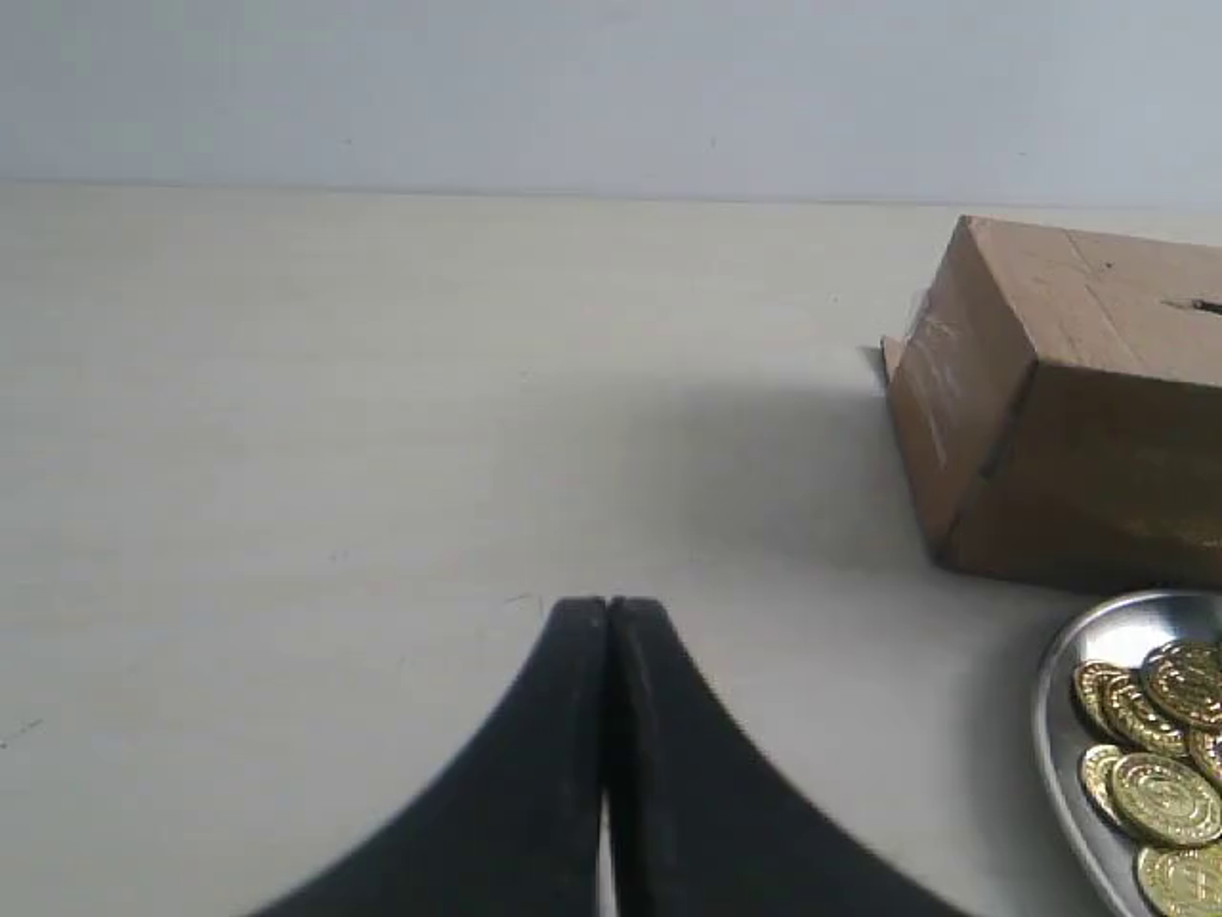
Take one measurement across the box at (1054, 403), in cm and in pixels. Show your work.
Real size: about 15.7 cm
Edges: (1054, 228), (1054, 585)
Size in the image = 585 - 228 = 357 px
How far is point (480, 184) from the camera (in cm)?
65.3
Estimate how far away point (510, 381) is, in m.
0.47
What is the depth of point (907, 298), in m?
0.59
